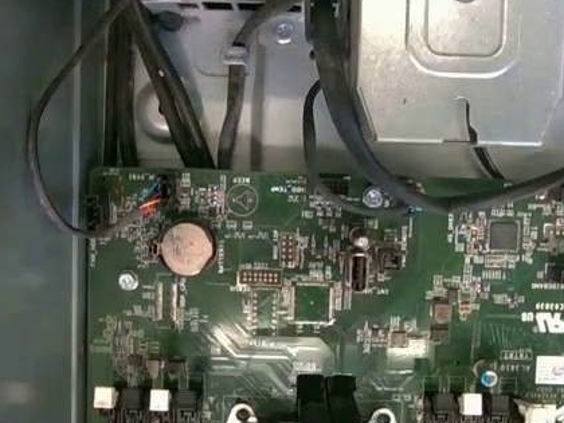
### How far does the spot at column 251, row 12 lie from the point of view of this shot? Answer in centimetres. Leave out the unit.
20.8

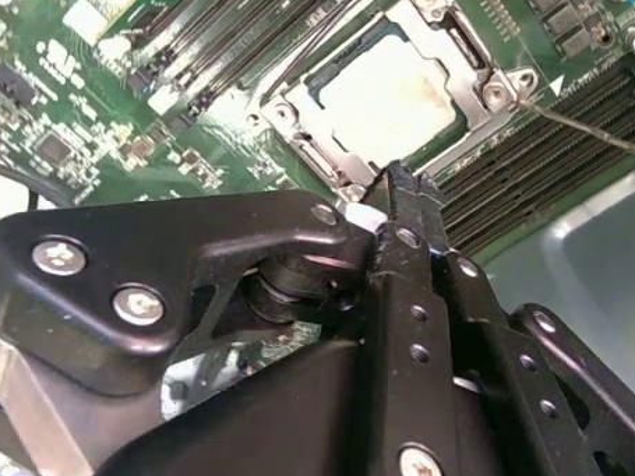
### How far does the cpu at column 380, row 95 lie from the point of view of this shot? Answer in centimetres. Leave out the unit.
21.0

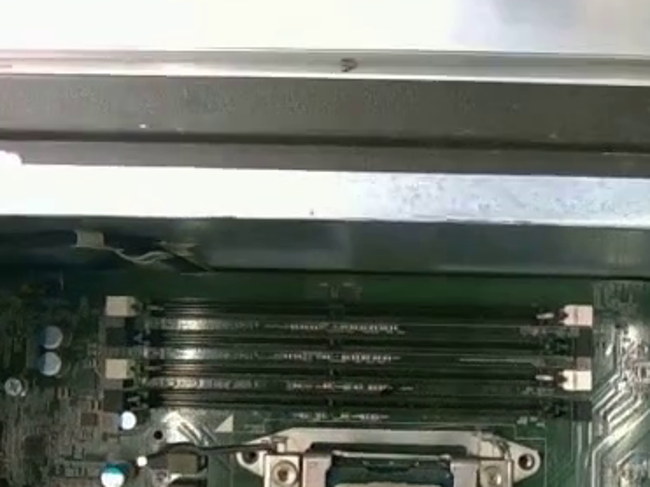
### How far does the spot at column 293, row 60 lie from the point of view of this shot? Answer in centimetres. Leave out the unit.
27.8

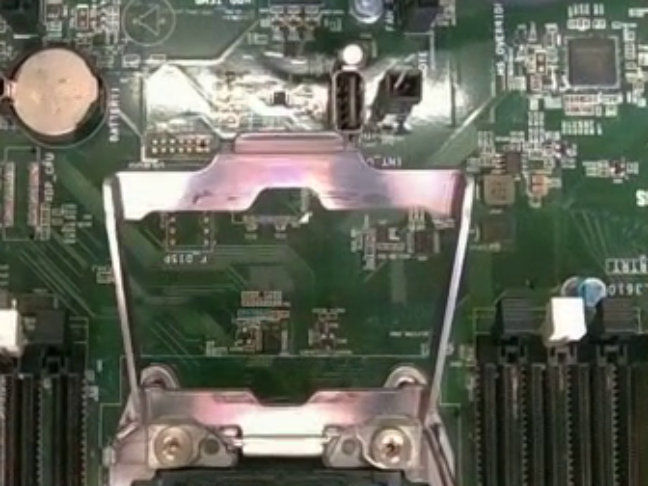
### How far does the cover at column 292, row 164 lie from the point of view of this shot? Answer in centimetres. Leave out the unit.
17.5

